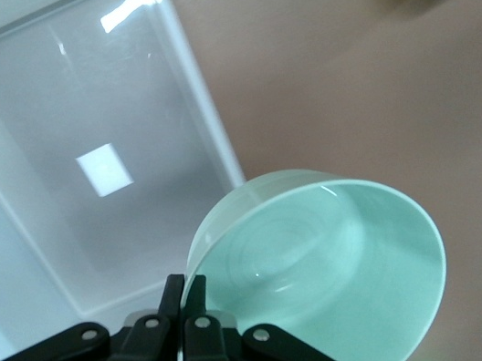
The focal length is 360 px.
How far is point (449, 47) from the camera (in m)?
0.335
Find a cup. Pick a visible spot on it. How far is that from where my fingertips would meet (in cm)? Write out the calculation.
Where the fingertips would meet: pixel (186, 295), depth ≈ 16.4 cm
Cup: pixel (330, 258), depth ≈ 19.6 cm
Forward = object depth − fingertip depth = 19.6 − 16.4 = 3.2 cm
Right of the fingertips ≈ 7.8 cm
Down from the fingertips ≈ -0.8 cm
Distance = √(forward² + right² + down²) = √(3.2² + 7.8² + (-0.8)²) = 8.5 cm
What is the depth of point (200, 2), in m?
0.306
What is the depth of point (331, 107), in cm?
34.5
